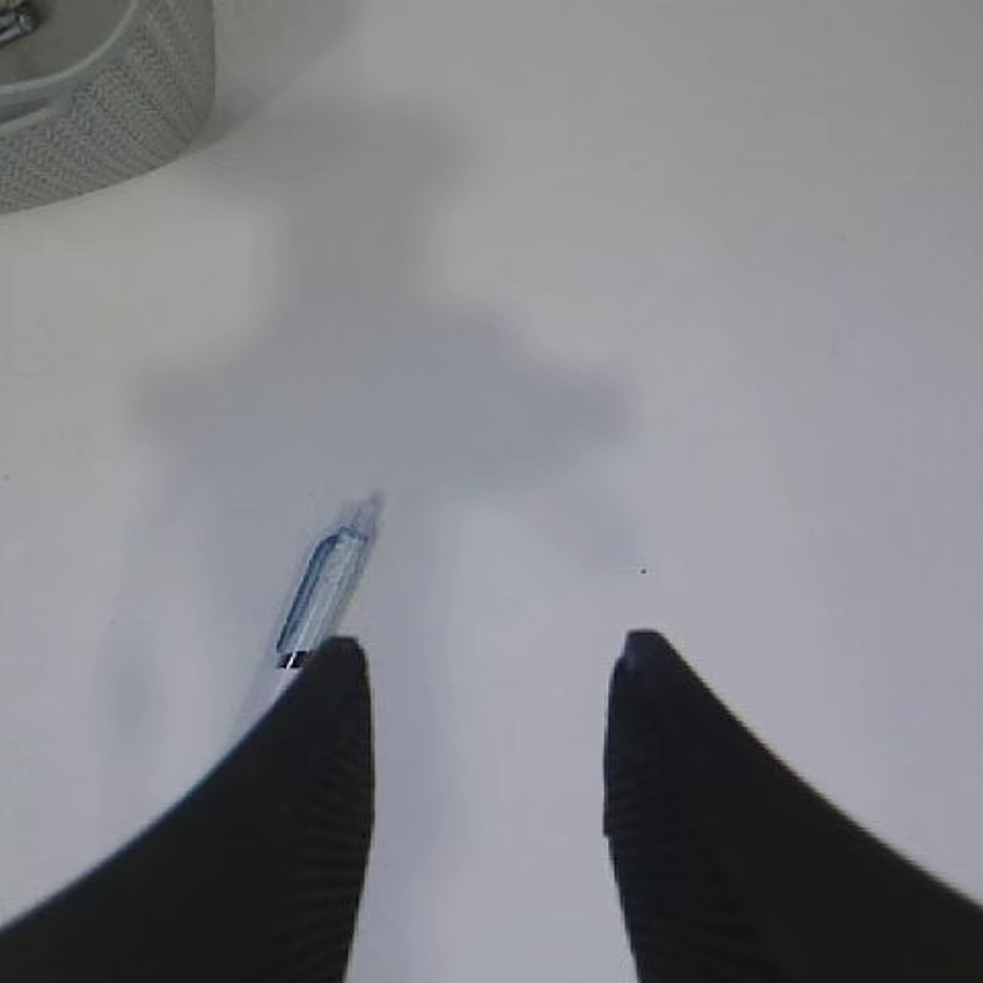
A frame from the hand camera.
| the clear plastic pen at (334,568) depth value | 350 mm |
